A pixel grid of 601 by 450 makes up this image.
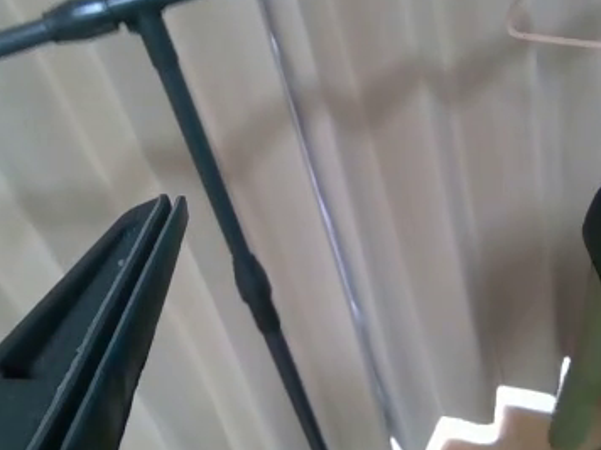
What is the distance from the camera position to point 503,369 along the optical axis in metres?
1.08

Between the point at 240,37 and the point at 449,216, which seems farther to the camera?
the point at 449,216

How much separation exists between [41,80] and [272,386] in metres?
0.58

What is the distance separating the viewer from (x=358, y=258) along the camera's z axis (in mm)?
841

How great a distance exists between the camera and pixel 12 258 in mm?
719

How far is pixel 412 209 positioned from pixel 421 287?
152mm

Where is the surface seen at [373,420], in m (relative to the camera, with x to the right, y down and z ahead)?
(0.141, 0.370, 1.027)

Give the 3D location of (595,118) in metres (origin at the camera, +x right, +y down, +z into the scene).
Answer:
(0.470, -0.170, 0.841)

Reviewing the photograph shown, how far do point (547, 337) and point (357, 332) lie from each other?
43.5 cm

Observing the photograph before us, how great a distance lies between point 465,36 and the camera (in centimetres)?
72.9

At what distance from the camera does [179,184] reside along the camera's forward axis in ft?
2.39

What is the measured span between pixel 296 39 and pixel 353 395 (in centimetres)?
62.3

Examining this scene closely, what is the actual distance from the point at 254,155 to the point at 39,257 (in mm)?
303

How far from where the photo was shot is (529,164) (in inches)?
33.51

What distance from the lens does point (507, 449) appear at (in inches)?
44.82

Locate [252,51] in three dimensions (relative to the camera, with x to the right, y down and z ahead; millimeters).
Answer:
(-55, -206, 659)

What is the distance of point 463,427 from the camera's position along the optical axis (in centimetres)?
115.2

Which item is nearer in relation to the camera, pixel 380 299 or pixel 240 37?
pixel 240 37

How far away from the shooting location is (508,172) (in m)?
0.85

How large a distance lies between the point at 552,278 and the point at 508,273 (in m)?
0.10
